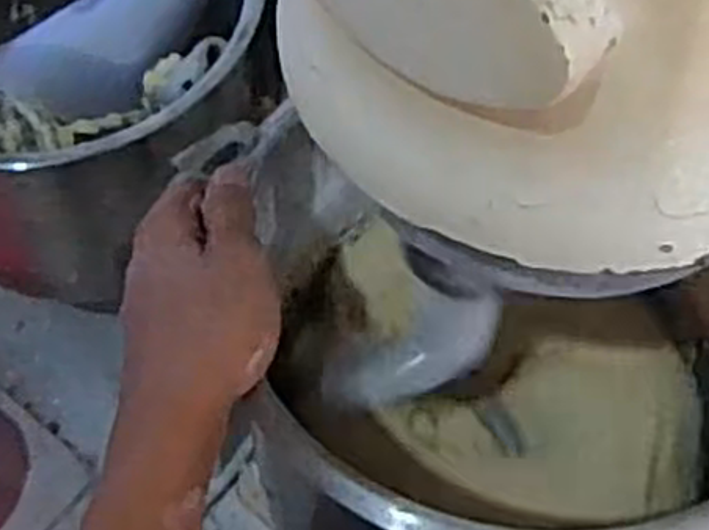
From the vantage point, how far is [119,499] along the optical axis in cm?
40.1

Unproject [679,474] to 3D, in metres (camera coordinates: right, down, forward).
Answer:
(0.165, 0.107, 0.590)

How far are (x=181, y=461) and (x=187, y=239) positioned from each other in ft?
0.305

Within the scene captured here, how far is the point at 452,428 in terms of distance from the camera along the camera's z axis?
634 millimetres

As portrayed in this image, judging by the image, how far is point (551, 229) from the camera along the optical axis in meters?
0.326

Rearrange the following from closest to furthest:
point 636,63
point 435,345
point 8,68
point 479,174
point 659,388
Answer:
point 636,63 → point 479,174 → point 435,345 → point 659,388 → point 8,68

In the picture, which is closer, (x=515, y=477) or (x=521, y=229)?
(x=521, y=229)

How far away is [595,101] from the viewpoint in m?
0.291

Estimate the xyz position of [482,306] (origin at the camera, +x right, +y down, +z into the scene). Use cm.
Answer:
(5.5, 1.8, 49.2)

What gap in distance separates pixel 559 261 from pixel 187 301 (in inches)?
6.10

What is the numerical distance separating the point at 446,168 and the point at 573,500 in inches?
12.55

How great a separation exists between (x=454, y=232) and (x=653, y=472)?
0.965 ft

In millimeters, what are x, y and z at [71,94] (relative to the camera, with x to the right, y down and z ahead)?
(-189, -114, 748)

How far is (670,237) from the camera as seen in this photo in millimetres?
326

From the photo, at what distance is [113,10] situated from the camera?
75.8 centimetres

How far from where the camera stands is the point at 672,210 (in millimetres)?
320

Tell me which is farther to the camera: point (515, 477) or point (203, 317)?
point (515, 477)

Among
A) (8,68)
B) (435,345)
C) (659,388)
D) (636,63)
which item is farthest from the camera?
(8,68)

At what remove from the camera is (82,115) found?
0.752m

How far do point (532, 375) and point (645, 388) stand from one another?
6.2 centimetres

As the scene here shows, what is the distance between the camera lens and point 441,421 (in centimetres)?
63.5

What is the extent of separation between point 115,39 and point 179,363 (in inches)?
15.78

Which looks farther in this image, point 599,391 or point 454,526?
point 599,391
